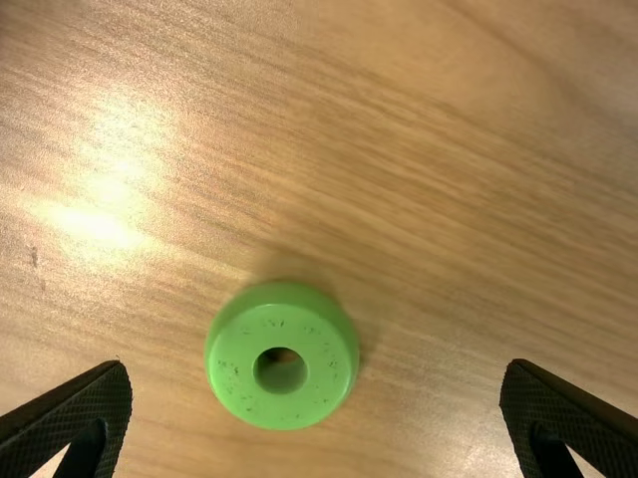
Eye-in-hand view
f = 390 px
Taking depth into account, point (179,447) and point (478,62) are 180mm apart.
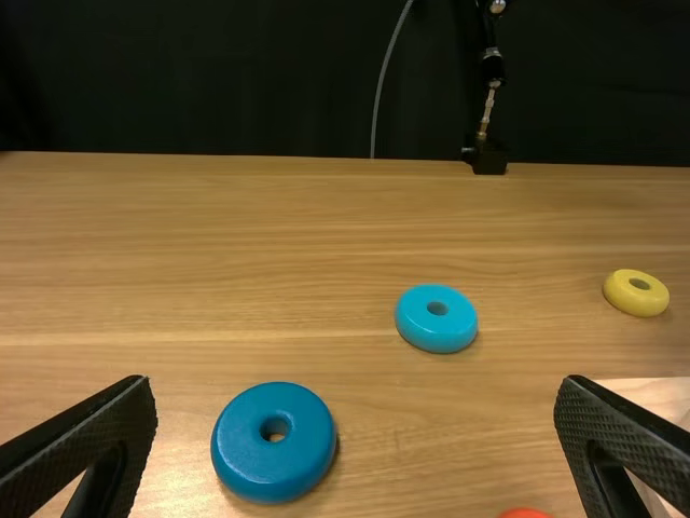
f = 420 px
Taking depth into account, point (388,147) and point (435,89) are 113mm apart.
